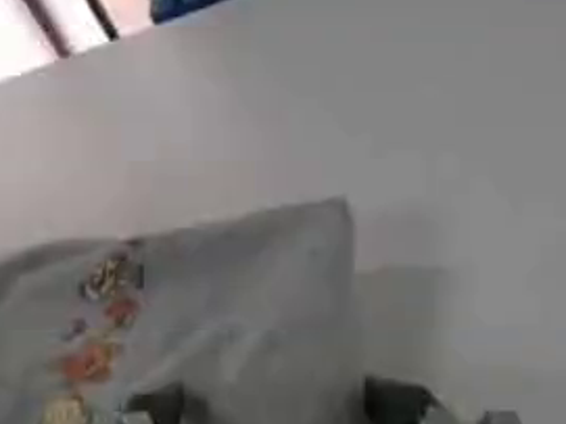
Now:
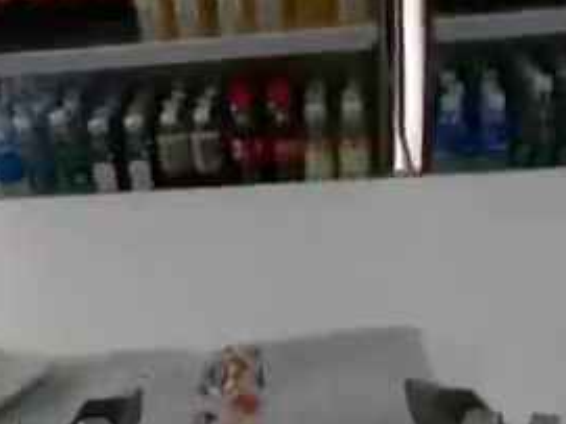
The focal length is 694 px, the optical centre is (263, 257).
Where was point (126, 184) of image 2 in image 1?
hidden
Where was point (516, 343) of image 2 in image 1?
out of view
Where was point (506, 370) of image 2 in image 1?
out of view
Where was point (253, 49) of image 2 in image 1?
out of view
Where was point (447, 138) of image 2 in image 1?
out of view
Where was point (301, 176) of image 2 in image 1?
out of view
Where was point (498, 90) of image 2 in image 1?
out of view
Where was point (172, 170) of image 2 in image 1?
out of view
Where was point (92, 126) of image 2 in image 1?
out of view
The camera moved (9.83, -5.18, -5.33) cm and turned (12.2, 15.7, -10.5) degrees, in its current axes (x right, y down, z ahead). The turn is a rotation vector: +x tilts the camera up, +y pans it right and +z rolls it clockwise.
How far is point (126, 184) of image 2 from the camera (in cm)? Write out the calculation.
In image 1: hidden, so can't triangulate
Depth by eye: about 144.0 cm
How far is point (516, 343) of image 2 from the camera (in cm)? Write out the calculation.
In image 1: out of view, so can't triangulate
Depth by eye: about 38.4 cm
